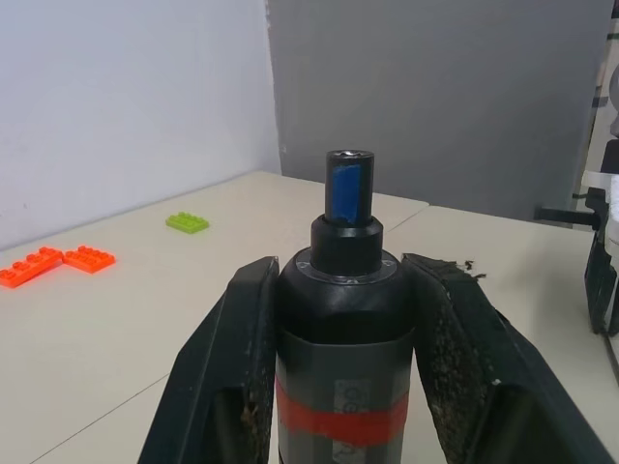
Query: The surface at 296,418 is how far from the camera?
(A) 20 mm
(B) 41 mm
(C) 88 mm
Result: (C) 88 mm
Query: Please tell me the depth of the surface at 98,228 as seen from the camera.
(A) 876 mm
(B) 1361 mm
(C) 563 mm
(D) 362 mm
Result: (C) 563 mm
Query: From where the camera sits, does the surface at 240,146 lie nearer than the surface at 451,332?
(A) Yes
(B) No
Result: (B) No
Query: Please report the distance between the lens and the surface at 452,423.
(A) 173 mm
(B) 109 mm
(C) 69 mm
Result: (C) 69 mm
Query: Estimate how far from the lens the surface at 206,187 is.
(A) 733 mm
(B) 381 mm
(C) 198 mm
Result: (A) 733 mm
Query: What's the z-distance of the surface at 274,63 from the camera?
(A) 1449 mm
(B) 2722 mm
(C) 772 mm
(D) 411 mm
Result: (C) 772 mm
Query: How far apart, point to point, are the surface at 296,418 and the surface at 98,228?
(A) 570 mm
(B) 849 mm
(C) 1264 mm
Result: (A) 570 mm
